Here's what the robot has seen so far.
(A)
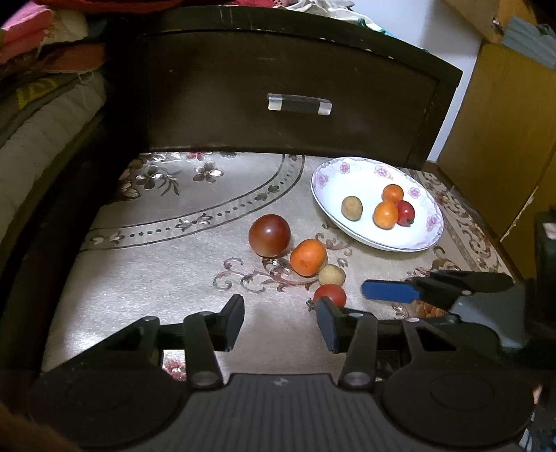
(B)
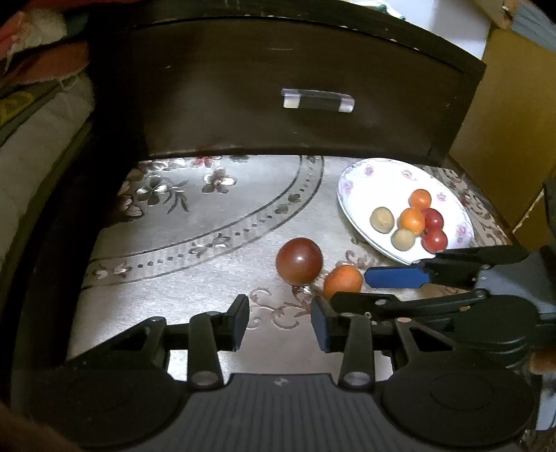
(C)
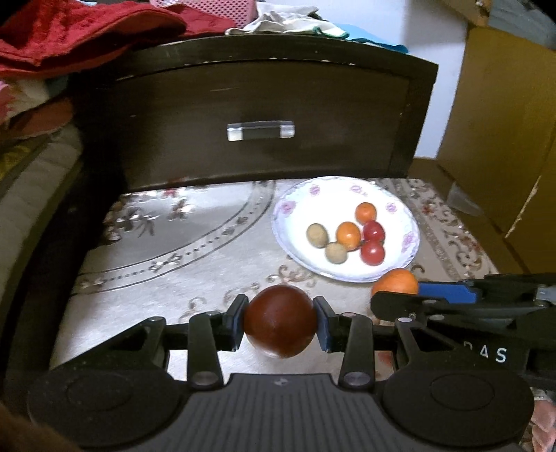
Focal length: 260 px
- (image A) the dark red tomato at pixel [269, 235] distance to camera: 24 cm
